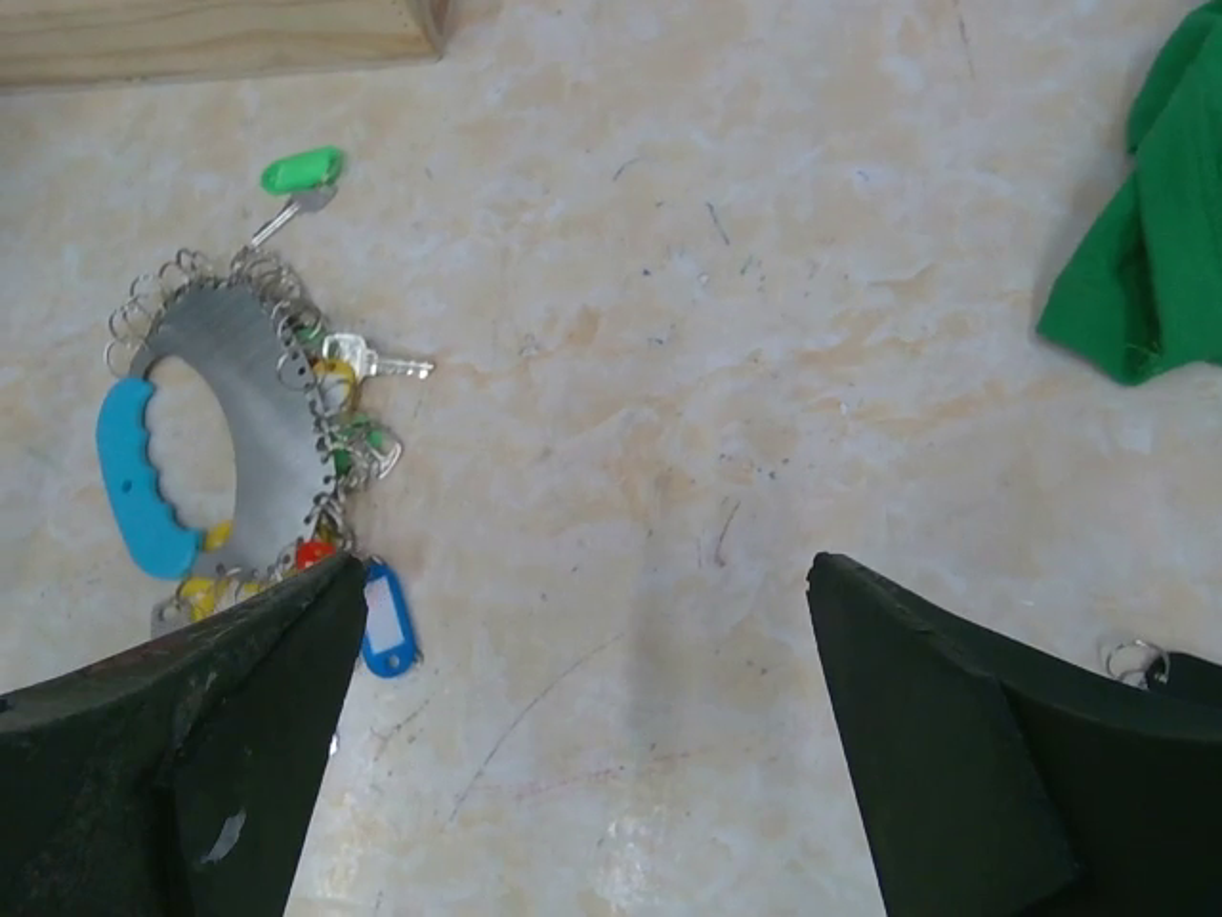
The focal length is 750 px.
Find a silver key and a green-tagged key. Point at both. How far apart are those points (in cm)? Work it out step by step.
Silver key: at (350, 348), depth ≈ 35.4 cm
Green-tagged key: at (308, 170), depth ≈ 39.0 cm
Difference across the image ≈ 10.5 cm
Depth difference = 39.0 − 35.4 = 3.6 cm
Straight-line distance = √(difference across the image² + depth difference²) = √(10.5² + 3.6²) = 11.1 cm
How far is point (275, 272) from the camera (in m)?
0.384
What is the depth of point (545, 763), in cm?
28.9
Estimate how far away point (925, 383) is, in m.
0.298
